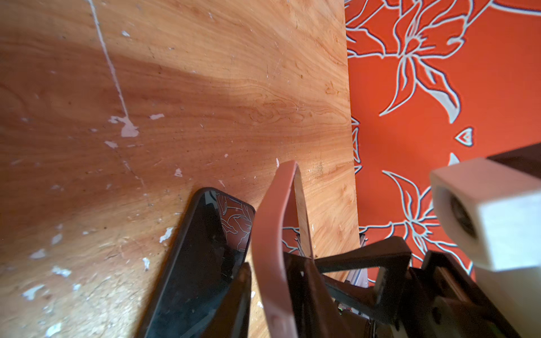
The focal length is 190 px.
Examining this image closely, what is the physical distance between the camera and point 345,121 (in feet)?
1.679

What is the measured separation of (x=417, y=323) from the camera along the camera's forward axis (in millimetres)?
130

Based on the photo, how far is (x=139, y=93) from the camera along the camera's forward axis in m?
0.134

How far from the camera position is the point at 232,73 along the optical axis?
20.3cm

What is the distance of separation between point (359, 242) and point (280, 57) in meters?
0.595

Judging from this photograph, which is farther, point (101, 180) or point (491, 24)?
point (491, 24)

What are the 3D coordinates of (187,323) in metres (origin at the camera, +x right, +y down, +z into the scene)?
(-0.068, 0.117, 0.148)

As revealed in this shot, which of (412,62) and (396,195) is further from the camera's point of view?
(396,195)

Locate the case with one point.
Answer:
(272, 234)

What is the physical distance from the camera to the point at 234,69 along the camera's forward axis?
205 mm

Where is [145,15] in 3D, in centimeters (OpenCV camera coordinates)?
(-9.5, -10.1, 13.8)

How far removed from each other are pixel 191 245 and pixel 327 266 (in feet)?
0.353

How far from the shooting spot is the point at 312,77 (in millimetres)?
356

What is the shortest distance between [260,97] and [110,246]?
192mm

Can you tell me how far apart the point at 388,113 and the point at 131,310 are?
26.06 inches

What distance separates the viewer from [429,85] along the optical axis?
505mm

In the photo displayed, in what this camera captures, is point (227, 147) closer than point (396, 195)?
Yes

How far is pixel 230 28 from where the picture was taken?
0.202 meters
